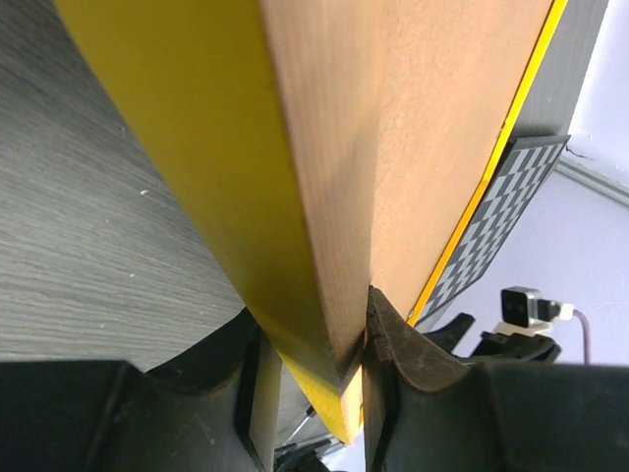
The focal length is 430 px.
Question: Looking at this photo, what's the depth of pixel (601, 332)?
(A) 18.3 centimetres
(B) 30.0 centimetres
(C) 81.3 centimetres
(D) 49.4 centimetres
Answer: (C) 81.3 centimetres

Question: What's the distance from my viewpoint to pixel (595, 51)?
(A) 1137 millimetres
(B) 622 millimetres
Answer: (B) 622 millimetres

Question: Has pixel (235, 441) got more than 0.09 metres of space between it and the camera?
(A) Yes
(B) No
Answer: (B) No

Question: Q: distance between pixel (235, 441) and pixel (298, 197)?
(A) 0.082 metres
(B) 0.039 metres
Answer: (B) 0.039 metres

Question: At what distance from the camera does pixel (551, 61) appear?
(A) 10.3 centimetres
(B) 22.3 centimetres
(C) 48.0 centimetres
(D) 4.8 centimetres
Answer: (C) 48.0 centimetres

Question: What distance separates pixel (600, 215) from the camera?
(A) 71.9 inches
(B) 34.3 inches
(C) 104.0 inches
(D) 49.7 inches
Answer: (B) 34.3 inches

